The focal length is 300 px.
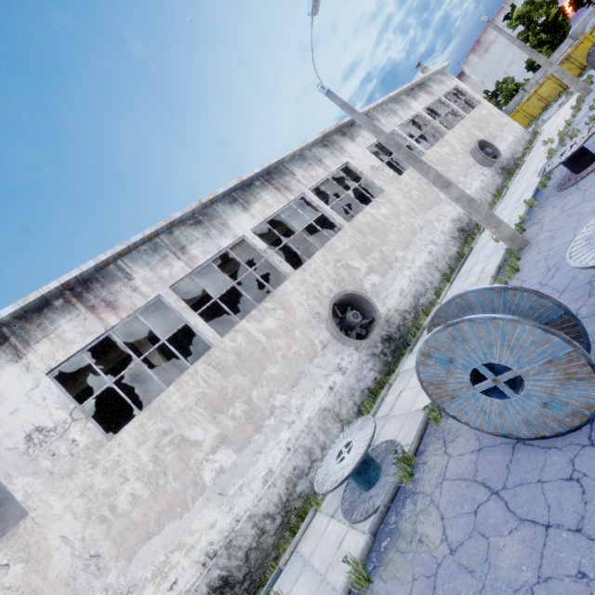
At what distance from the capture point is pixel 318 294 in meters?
12.0

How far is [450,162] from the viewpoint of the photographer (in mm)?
19500

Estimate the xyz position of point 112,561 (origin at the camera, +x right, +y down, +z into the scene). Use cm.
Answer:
(-436, 619, 699)

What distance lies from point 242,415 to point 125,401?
56.8 feet

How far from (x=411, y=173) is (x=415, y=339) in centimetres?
1112

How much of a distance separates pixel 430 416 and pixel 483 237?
1191cm

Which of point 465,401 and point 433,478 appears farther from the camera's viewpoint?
point 433,478

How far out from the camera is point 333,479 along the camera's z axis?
6.42 metres

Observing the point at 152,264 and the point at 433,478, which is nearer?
the point at 433,478

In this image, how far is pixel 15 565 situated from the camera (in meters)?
6.54

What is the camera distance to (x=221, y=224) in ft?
39.9

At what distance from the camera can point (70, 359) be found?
28.5 ft

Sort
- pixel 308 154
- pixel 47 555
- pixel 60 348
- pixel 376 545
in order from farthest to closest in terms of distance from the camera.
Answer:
pixel 308 154 → pixel 60 348 → pixel 47 555 → pixel 376 545

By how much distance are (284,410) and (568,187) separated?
12.4 m

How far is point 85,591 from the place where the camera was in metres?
6.66

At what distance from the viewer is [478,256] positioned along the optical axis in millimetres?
13297

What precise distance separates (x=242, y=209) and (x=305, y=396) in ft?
26.6

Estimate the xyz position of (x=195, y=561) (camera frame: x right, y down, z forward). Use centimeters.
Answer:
(-253, 658, 740)

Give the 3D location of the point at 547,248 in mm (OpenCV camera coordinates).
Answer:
(6962, -1361, 8297)

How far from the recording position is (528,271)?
8227 millimetres

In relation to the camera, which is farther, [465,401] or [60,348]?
[60,348]

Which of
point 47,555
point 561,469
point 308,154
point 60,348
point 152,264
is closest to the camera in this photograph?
point 561,469

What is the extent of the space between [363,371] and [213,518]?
252 inches
